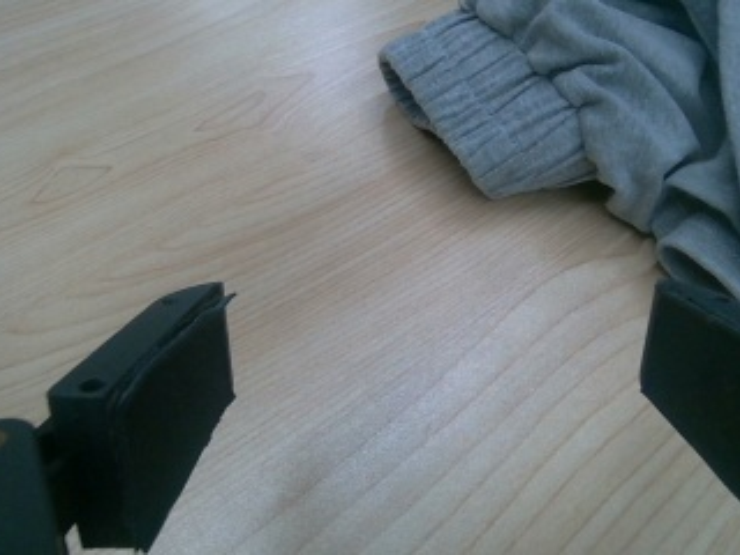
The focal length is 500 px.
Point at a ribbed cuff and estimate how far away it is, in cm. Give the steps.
Position in the image: (470, 93)
Edge pixels: (412, 33), (562, 183)
Size in the image = √((562 - 412)² + (183 - 33)²) = 212 px
Real size ≈ 8.2 cm
Distance from the camera = focal length × real size / size in the image = 500 × 8.2 / 212 = 19.3 cm
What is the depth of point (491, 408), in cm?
15.5
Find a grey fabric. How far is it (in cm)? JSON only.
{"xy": [692, 100], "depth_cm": 17.6}
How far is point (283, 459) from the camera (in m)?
0.14
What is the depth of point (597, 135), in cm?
17.5
